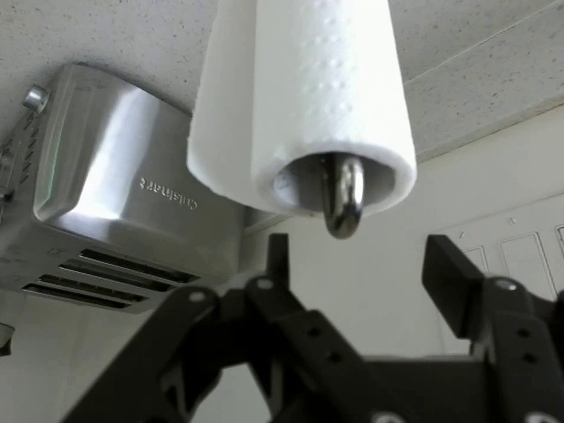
<question>Depth to the point at (324, 236), please.</question>
<answer>54.9 centimeters</answer>
<question>What's the range from the camera to the steel toaster at (144, 153)?</question>
<answer>47.2 centimeters</answer>
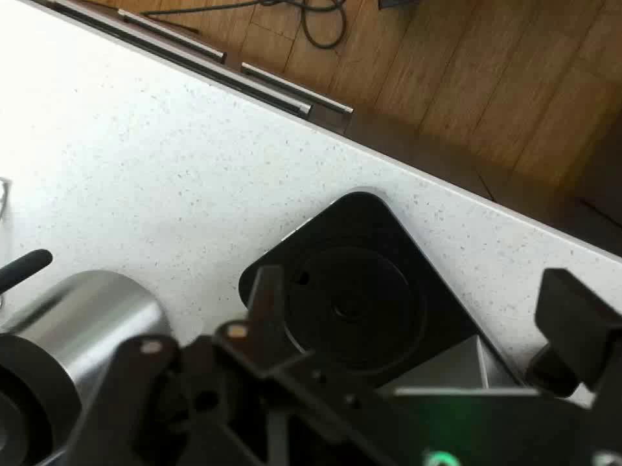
<question>Depth to the point at (544, 90), please.</question>
<answer>118.3 centimeters</answer>
<question>What's the range from the camera to the point at (246, 145)?</question>
<answer>46.2 centimeters</answer>
